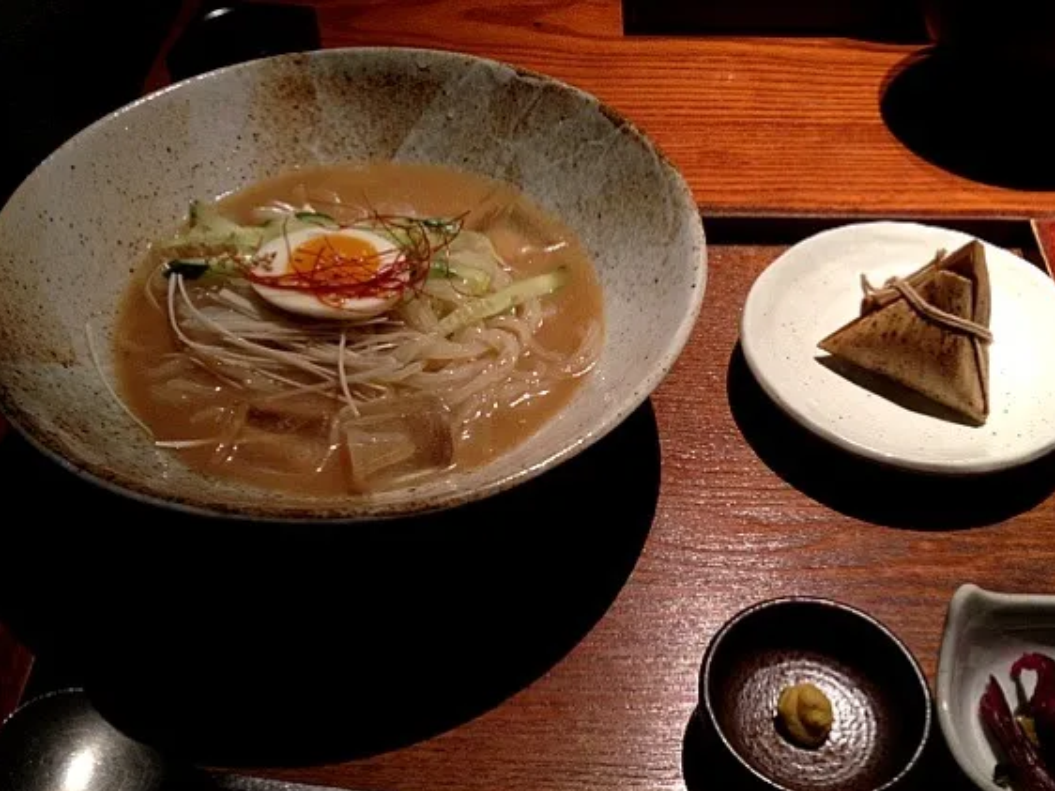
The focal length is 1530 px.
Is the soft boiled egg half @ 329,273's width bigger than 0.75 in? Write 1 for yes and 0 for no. 1
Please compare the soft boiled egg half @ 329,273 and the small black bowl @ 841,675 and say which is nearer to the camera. Going with the small black bowl.
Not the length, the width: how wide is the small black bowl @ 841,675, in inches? Roughly 3.0 in.
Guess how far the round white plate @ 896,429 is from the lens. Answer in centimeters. 56.9 cm, roughly.
